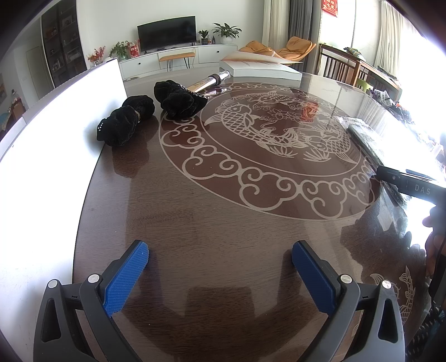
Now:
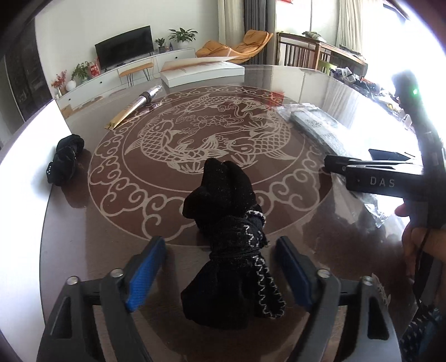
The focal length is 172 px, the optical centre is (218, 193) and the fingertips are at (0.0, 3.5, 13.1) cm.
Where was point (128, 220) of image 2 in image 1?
[221, 186]
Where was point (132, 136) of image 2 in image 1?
[208, 111]
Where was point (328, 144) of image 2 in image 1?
[379, 157]
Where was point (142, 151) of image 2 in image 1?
[225, 126]
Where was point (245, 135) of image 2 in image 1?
[318, 134]
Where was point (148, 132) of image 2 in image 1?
[226, 110]
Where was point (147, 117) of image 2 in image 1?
[219, 98]
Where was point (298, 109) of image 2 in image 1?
[354, 123]
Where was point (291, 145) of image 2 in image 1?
[352, 152]
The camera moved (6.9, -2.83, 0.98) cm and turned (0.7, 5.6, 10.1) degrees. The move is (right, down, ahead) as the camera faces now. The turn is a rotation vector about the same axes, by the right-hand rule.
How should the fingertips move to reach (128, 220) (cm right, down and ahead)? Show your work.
In image 1: (221, 186)
Lens distortion: too large to triangulate
Estimated depth ~ 13.9 cm
Right of the camera ~ -8.2 cm
Down from the camera ~ 2.5 cm
From the fingertips = (right, down, depth) - fingertips = (-8.2, 2.5, 13.9) - (0.0, 3.5, 13.1) = (-8.2, -1.0, 0.8) cm
Between the fingers? no
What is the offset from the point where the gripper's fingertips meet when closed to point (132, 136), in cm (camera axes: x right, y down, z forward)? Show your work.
In image 1: (208, 111)
Lens distortion: too large to triangulate
Estimated depth ~ 21.9 cm
Right of the camera ~ -12.6 cm
Down from the camera ~ -8.3 cm
From the fingertips = (right, down, depth) - fingertips = (-12.6, -8.3, 21.9) - (0.0, 3.5, 13.1) = (-12.6, -11.8, 8.8) cm
Between the fingers? no
